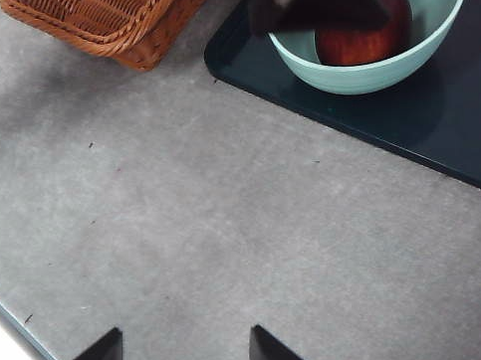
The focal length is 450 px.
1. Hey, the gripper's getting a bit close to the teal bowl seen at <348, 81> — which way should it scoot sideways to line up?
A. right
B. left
A
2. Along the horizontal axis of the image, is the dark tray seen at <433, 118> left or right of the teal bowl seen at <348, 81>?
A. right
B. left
A
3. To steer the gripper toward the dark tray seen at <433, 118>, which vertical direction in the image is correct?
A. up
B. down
A
